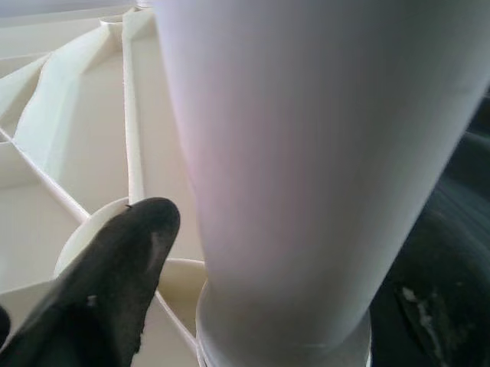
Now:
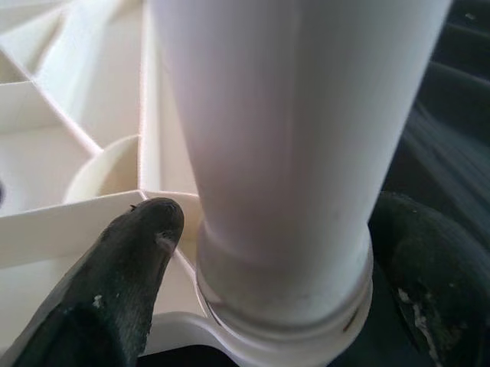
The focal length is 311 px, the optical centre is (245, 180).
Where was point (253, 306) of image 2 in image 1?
out of view
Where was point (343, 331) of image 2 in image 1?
out of view
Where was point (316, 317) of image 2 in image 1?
out of view
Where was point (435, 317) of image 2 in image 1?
on the gripper
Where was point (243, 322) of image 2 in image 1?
out of view
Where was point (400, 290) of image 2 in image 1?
on the gripper
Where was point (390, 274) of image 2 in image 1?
on the gripper
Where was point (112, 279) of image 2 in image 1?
on the gripper
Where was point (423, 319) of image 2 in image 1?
on the gripper
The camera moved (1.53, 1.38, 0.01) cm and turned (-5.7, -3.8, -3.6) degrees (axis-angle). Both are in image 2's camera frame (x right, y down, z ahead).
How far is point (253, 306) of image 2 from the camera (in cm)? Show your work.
In image 1: out of view, so can't triangulate
Depth ≈ 6.7 cm
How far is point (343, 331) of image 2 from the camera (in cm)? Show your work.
In image 1: out of view, so can't triangulate
Depth ≈ 7.1 cm
